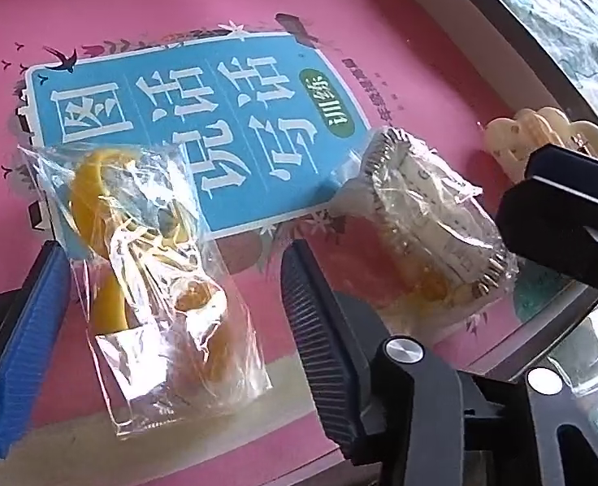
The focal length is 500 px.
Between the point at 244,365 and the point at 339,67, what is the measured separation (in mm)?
134

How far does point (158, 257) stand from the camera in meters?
0.121

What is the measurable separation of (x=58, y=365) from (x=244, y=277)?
59 mm

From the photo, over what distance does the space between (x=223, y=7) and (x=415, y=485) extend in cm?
20.3

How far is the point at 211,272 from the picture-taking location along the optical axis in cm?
13.1

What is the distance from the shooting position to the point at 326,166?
0.177 metres

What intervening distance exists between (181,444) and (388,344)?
66mm

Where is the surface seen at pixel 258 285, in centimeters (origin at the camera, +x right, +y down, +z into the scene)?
(-1.2, 1.3, 14.8)

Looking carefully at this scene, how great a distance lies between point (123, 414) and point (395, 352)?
69 mm

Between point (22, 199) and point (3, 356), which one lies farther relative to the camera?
point (22, 199)

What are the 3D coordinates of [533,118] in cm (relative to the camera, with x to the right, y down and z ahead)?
(9.9, -4.5, 18.8)

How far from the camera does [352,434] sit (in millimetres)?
72

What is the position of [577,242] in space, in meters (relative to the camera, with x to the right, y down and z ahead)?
(0.067, 0.004, 0.107)

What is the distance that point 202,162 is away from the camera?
159mm

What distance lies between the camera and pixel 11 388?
69 mm

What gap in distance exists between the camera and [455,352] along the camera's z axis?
0.161m

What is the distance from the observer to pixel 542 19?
297mm

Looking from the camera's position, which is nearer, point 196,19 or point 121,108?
point 121,108

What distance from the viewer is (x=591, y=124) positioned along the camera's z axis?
18.6 centimetres

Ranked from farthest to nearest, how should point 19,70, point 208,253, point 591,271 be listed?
point 19,70 → point 208,253 → point 591,271

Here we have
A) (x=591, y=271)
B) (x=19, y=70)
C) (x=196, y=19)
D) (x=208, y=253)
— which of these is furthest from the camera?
(x=196, y=19)

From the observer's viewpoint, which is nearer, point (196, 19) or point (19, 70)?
point (19, 70)

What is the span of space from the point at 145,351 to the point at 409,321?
0.282 ft
